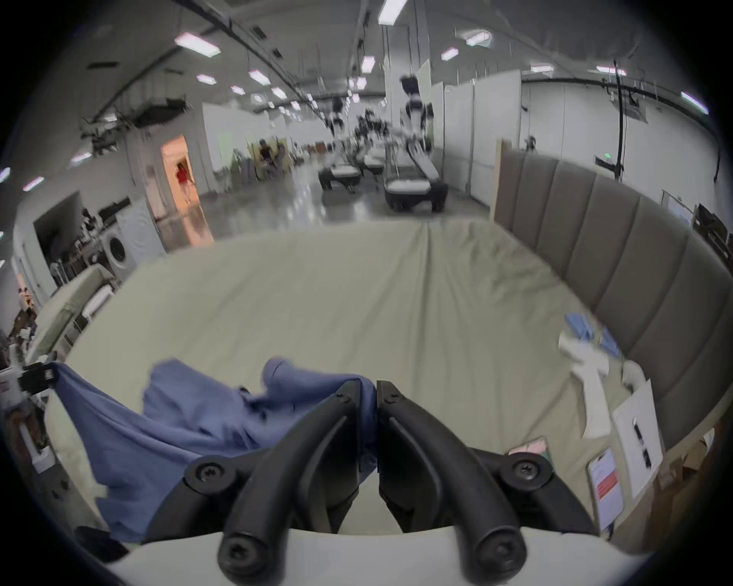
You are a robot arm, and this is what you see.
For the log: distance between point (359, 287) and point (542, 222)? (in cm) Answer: ~68.7 cm
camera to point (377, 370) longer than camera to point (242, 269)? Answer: no
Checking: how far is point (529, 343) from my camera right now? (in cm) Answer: ~36.0 cm
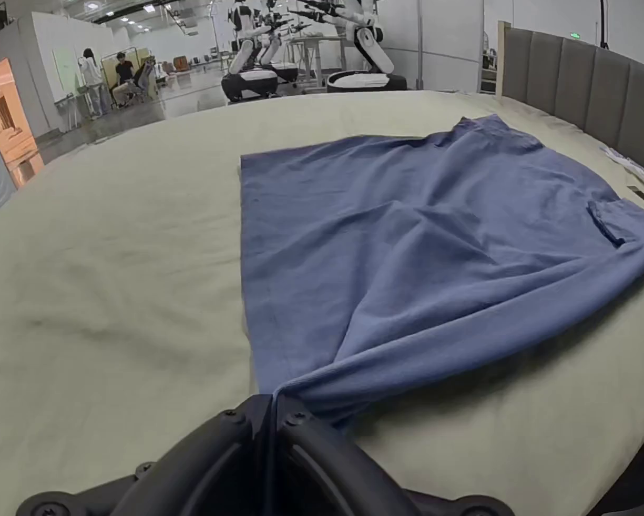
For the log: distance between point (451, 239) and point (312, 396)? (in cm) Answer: ~18.0 cm
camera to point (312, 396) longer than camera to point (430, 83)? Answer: no
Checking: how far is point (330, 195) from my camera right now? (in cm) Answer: ~34.3 cm
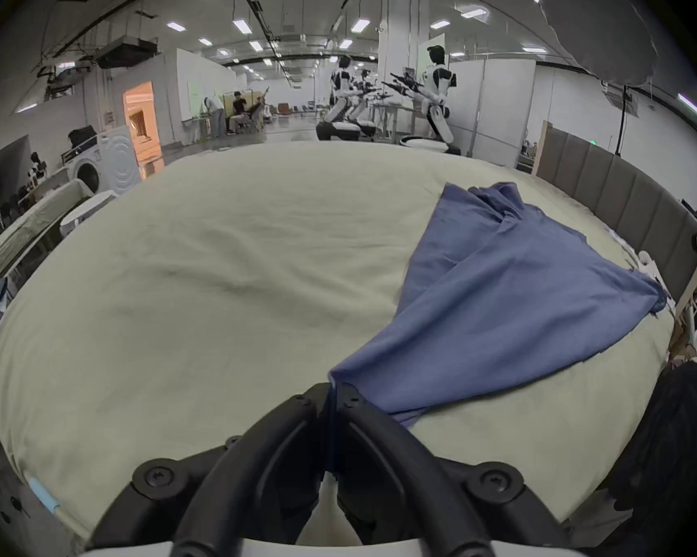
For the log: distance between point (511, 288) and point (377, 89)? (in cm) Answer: ~434.0 cm
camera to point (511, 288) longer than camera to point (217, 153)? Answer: no
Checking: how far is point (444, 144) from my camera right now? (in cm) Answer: ~230.0 cm
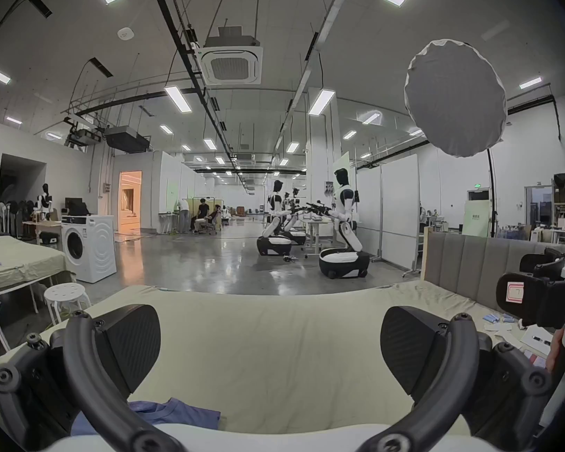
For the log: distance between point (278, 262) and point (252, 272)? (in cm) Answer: ~72.9 cm
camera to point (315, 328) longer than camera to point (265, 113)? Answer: no
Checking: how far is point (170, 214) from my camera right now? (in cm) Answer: ~672.4 cm
